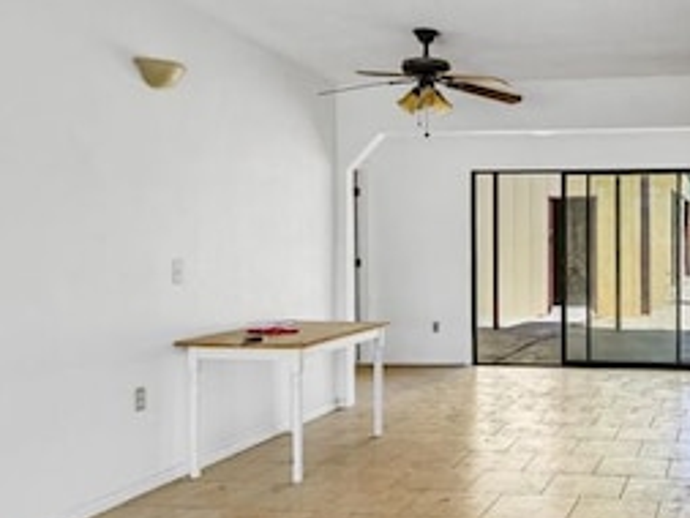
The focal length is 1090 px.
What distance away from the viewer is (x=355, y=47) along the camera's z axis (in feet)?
21.8

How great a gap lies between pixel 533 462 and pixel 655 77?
3.28 m

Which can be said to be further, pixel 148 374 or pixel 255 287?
pixel 255 287

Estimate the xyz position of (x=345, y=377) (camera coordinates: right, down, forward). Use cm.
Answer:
(1, 86, 785)

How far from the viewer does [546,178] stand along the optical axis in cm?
1071

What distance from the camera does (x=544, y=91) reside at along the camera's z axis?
7.87 meters

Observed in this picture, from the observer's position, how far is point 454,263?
1043 centimetres

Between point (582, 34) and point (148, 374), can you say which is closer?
point (148, 374)

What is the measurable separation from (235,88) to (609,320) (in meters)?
5.61

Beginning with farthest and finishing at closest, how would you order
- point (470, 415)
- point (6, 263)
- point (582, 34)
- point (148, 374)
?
point (470, 415) > point (582, 34) > point (148, 374) > point (6, 263)

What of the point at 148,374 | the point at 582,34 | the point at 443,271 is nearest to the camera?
the point at 148,374

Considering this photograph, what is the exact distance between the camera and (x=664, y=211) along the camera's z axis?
1024 cm

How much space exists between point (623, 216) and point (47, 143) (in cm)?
696

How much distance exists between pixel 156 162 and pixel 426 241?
5483mm

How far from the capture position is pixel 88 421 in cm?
472

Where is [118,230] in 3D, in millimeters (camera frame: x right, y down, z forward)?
(-1006, -123, 4986)

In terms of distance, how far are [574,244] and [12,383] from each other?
722 cm

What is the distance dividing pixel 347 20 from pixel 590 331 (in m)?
5.43

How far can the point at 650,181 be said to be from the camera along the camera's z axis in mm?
10098

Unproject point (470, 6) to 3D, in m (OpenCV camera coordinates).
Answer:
(0.65, -1.28, 5.56)

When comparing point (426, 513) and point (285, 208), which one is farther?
point (285, 208)

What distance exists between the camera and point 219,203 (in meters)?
6.01

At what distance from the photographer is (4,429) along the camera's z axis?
4.16 metres
